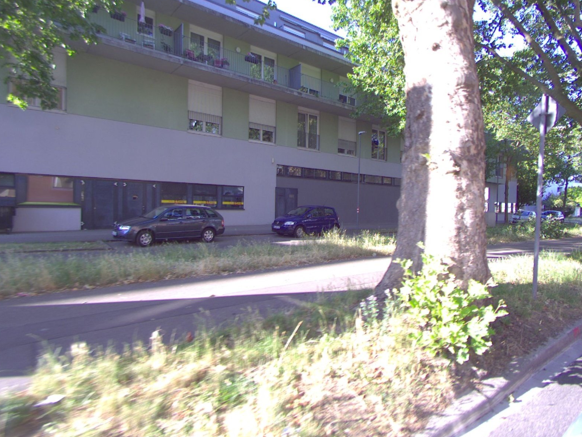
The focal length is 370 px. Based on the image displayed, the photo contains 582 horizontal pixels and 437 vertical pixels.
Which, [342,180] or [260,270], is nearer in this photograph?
[260,270]

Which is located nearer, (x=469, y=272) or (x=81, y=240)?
(x=469, y=272)

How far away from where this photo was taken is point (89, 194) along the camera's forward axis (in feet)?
58.0

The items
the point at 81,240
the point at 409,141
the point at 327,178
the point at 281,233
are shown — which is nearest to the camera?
the point at 409,141

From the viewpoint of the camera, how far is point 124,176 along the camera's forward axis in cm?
1852

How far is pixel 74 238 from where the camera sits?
44.7ft

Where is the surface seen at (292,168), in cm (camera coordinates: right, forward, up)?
(14, 2637, 345)

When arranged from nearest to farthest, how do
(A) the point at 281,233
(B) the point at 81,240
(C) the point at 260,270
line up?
1. (C) the point at 260,270
2. (B) the point at 81,240
3. (A) the point at 281,233

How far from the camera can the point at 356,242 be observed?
9.92m

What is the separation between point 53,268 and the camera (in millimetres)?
6211

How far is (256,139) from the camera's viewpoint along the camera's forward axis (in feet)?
75.1

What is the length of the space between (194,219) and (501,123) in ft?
106

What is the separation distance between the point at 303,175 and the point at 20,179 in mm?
15284

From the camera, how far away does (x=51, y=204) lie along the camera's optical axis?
1684cm

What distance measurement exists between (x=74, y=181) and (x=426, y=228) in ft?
58.1

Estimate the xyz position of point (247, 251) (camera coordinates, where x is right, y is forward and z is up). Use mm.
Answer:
(-1041, 9104, -785)

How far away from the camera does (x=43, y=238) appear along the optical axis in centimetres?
1357

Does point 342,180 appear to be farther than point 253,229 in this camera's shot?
Yes

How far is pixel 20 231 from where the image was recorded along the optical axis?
15584mm

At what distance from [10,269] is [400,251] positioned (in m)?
6.03

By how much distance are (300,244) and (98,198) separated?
11.8 meters

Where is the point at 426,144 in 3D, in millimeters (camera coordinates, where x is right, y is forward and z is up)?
(1433, 3799, 753)

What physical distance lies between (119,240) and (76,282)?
9045 mm
